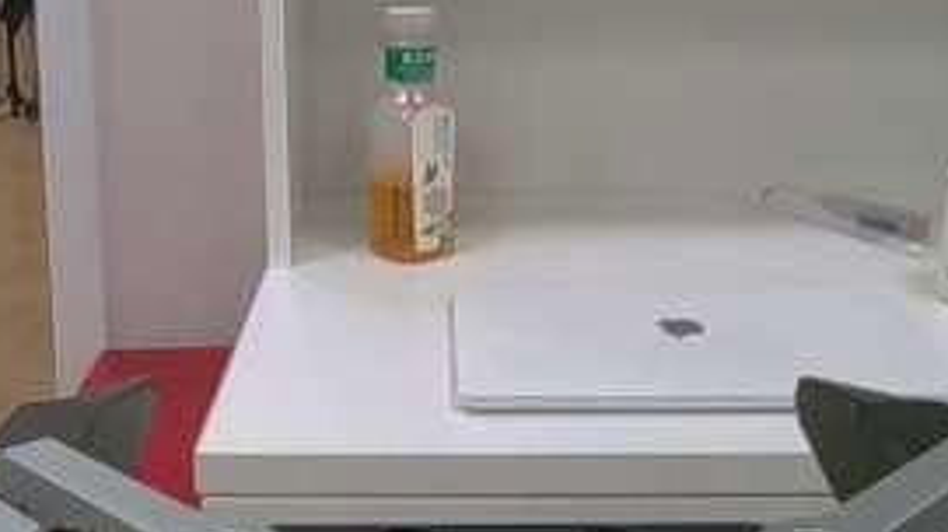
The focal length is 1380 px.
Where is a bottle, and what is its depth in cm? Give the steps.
Pixel: (414, 131)
Endpoints: (412, 8), (412, 260)
Apparent size = 260 - 8 = 252 px
Physical size ≈ 20.4 cm
Depth = focal length * physical size / apparent size = 1380 * 20.4 / 252 = 111.7 cm
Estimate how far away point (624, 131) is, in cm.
131.9
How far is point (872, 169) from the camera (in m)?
1.319
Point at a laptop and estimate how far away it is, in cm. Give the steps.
Pixel: (529, 348)
Endpoints: (453, 348), (935, 348)
Apparent size = 935 - 453 = 482 px
Physical size ≈ 30.9 cm
Depth = focal length * physical size / apparent size = 1380 * 30.9 / 482 = 88.5 cm
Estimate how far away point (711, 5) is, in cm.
129.6
